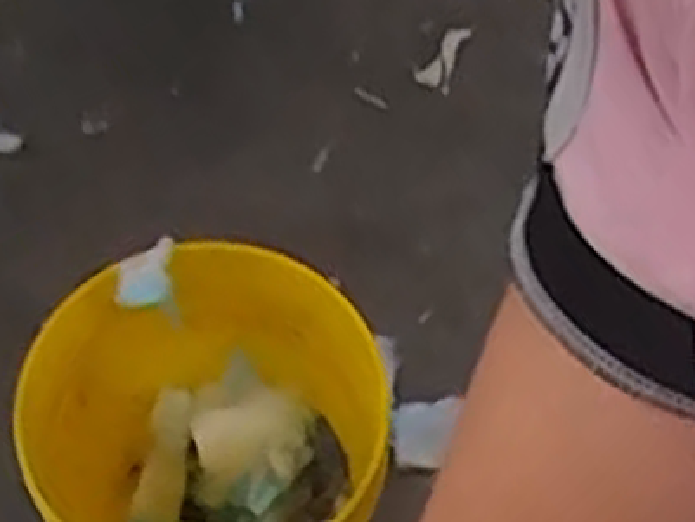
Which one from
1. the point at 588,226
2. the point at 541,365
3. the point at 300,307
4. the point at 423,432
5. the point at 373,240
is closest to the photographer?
the point at 588,226

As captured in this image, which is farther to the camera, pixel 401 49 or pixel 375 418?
pixel 401 49

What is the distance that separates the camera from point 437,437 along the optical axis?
1500mm

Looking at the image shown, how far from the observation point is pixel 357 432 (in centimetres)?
135.2

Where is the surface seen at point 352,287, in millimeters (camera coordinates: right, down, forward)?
(6, 32, 1618)

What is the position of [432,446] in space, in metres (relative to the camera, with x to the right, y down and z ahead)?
(0.095, 0.208, 1.480)

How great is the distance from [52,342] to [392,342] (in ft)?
1.513

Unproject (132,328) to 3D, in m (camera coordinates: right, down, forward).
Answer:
(-0.209, 0.066, 1.296)

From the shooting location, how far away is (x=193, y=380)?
1.419m

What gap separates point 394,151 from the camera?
172.5 centimetres

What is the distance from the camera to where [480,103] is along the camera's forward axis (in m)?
1.827

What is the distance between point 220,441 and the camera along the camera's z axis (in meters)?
1.366

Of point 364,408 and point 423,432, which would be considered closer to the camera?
point 364,408

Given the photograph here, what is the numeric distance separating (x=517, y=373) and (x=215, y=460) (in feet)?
3.434

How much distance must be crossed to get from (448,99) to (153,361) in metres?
0.624

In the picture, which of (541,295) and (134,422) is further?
(134,422)

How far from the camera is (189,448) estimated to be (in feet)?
4.574

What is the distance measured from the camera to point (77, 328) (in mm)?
1211

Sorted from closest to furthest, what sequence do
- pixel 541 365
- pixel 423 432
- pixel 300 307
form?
pixel 541 365 → pixel 300 307 → pixel 423 432

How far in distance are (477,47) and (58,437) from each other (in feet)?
2.771

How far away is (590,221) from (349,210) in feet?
4.433

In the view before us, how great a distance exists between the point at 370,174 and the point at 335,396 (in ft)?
1.451

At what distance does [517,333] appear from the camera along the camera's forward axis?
1.194 ft
